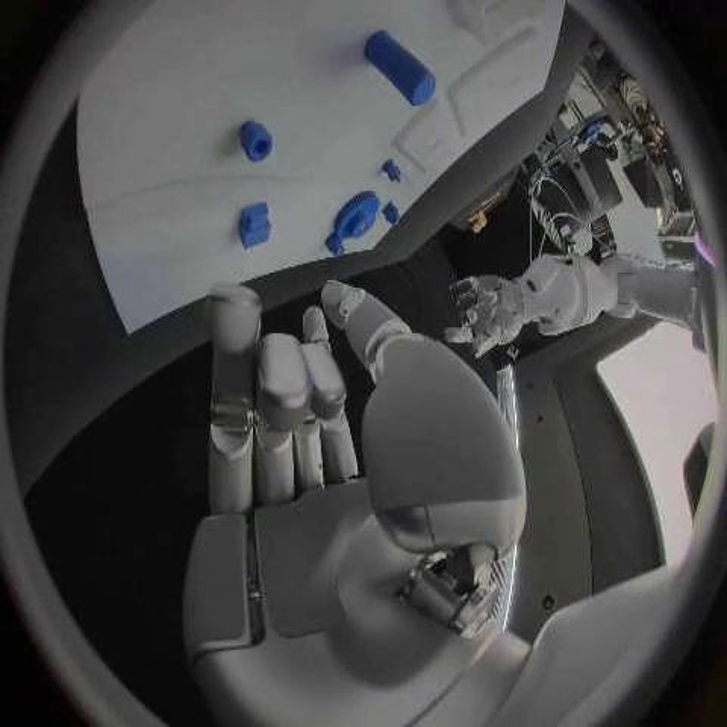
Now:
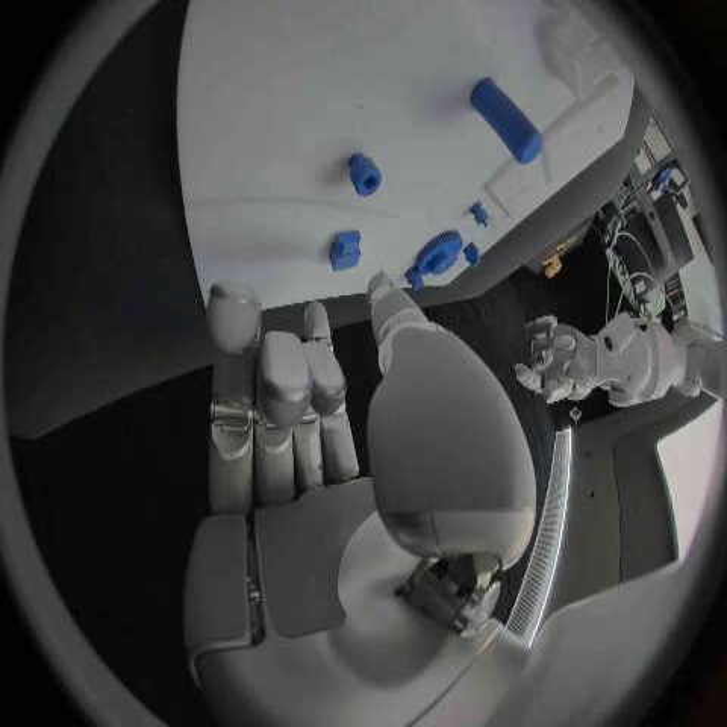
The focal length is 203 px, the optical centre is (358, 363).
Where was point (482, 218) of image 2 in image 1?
[396, 176]
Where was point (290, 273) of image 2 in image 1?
[202, 260]
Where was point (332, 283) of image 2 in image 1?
[247, 264]
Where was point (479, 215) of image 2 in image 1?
[392, 173]
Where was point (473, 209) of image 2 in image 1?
[385, 167]
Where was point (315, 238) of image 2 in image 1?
[222, 218]
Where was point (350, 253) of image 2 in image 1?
[260, 227]
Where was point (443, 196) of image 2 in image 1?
[350, 156]
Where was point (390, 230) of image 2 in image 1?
[299, 198]
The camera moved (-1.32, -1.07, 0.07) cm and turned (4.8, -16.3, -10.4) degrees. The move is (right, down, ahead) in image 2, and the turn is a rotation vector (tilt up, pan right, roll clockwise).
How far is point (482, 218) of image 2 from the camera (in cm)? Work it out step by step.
Match in image 1: (396, 176)
Lens distortion: too large to triangulate
Depth by eye ≈ 16.4 cm
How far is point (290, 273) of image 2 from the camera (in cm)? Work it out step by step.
Match in image 1: (202, 260)
Lens distortion: too large to triangulate
Depth by eye ≈ 15.8 cm
